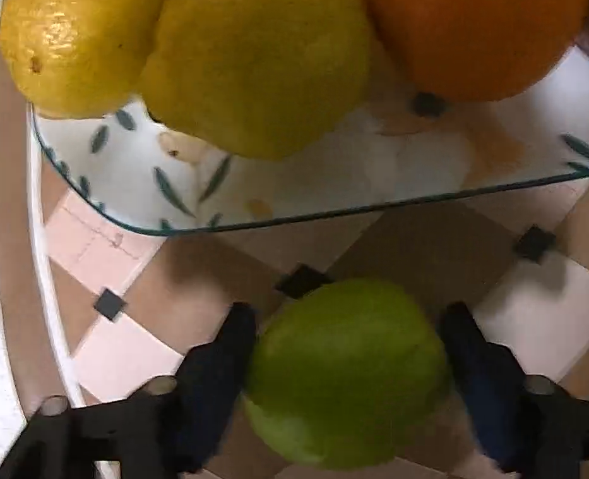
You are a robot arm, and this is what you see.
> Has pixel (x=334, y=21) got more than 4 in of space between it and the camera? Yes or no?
No.
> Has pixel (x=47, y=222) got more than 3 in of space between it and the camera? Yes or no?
Yes.
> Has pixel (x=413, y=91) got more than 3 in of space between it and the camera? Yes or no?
Yes.
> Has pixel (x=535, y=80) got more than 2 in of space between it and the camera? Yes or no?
Yes.
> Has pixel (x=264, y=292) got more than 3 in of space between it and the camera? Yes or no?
Yes.
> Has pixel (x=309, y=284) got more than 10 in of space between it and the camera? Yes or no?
No.
